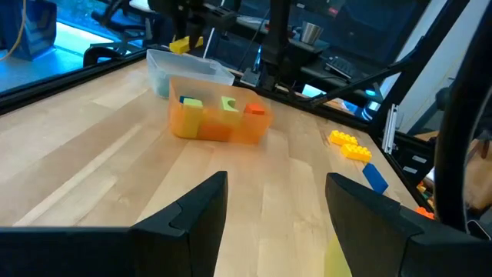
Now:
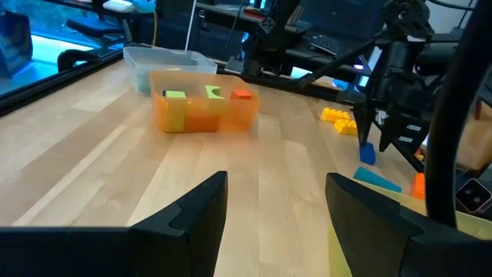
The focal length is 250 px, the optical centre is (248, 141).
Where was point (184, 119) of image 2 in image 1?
[198, 127]
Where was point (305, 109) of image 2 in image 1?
[314, 129]
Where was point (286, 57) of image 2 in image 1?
[300, 74]
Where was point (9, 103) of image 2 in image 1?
[37, 92]
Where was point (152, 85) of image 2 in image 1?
[171, 90]
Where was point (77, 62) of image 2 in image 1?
[101, 58]
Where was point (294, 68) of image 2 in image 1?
[307, 86]
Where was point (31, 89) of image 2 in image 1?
[58, 81]
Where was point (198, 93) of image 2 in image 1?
[214, 103]
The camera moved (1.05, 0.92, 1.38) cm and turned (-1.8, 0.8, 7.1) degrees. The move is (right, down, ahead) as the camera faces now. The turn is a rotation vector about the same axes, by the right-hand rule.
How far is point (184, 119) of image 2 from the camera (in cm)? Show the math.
Match in image 1: (198, 127)
Lens distortion: small
Without the rotation = (198, 127) rotated by (1.8, -0.8, -7.1) degrees = (192, 126)
Parallax in x = 192 − 184 = 8 px, too small to triangulate
Depth ≈ 41.6 cm
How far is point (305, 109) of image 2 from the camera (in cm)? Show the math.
Match in image 1: (314, 129)
Lens distortion: small
Without the rotation = (314, 129) rotated by (1.8, -0.8, -7.1) degrees = (308, 113)
Parallax in y = 113 − 109 = 4 px, too small to triangulate
Depth ≈ 65.2 cm
